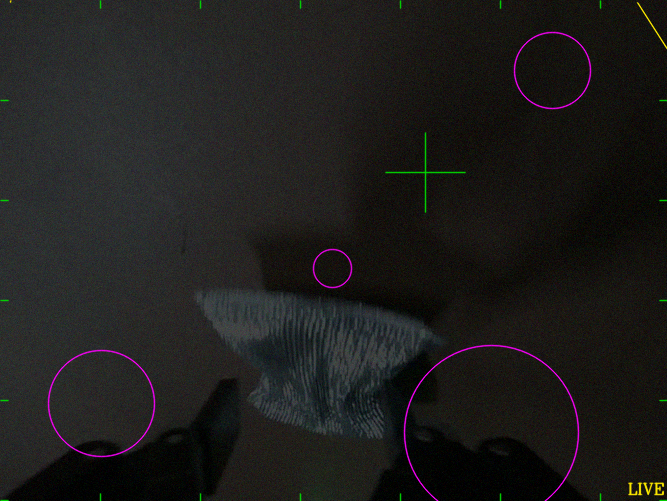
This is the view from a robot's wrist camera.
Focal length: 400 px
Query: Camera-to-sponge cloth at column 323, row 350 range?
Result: approximately 5.7 inches
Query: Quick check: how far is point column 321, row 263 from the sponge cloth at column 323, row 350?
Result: approximately 1.4 inches
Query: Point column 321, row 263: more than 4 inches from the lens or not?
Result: yes
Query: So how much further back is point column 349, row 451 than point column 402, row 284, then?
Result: approximately 4.6 inches
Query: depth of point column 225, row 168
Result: approximately 5.5 inches
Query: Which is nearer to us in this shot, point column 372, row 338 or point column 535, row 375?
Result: point column 372, row 338
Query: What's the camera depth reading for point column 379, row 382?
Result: approximately 6.0 inches
